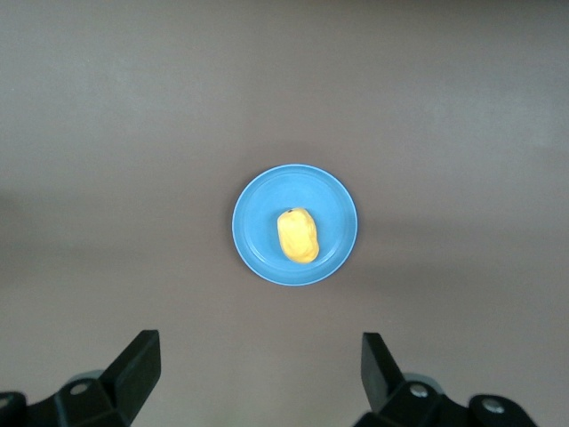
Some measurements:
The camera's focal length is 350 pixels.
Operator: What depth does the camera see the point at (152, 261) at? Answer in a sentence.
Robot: The camera's distance to the point at (152, 261) comes out to 57.1 centimeters.
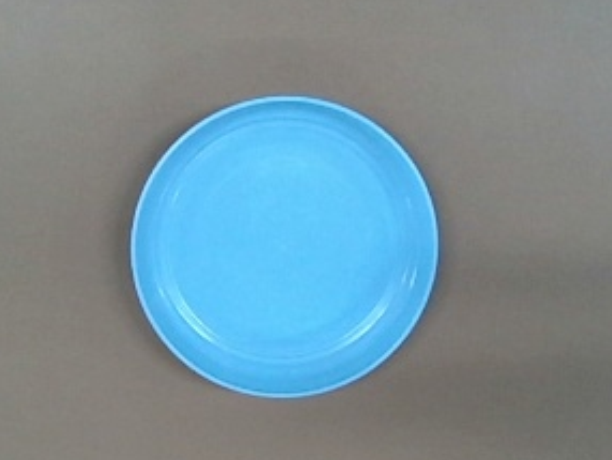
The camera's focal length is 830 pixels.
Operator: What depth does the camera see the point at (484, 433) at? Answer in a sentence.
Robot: The camera's distance to the point at (484, 433) comes out to 58.8 centimeters.
